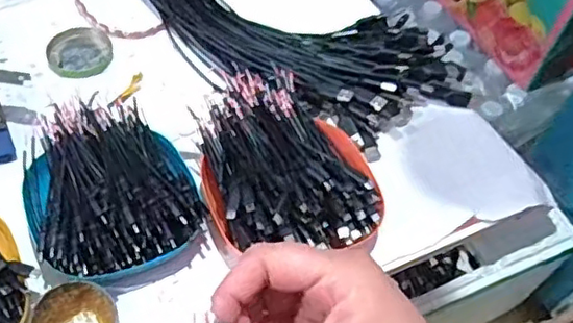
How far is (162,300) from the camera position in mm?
486

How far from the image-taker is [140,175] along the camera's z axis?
1.622 feet

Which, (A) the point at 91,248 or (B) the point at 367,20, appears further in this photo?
(B) the point at 367,20

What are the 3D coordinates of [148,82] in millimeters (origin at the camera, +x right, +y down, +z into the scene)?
(-137, -78, 630)

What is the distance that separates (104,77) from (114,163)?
0.16 meters

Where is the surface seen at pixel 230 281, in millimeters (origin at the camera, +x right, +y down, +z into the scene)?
(-25, 55, 288)

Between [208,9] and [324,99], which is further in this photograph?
[208,9]

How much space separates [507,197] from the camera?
0.58 m

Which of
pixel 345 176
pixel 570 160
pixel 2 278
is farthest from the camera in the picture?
pixel 570 160

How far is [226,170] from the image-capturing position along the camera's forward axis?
51.6 centimetres

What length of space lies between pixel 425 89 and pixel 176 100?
0.23m

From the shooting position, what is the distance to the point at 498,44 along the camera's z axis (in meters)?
1.09

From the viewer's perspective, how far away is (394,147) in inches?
24.03

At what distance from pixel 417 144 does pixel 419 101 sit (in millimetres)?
50

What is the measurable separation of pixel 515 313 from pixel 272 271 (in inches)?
32.36

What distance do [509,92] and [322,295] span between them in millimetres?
868

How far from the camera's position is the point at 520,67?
1.07 m

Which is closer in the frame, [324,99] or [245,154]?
[245,154]

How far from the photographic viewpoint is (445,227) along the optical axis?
0.56 metres

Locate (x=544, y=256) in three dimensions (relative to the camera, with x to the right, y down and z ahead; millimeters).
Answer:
(338, 130, 909)

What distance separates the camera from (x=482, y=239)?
1.09 m

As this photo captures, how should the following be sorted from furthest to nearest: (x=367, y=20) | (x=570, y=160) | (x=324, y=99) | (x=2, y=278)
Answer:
1. (x=570, y=160)
2. (x=367, y=20)
3. (x=324, y=99)
4. (x=2, y=278)

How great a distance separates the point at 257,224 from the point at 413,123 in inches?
8.69
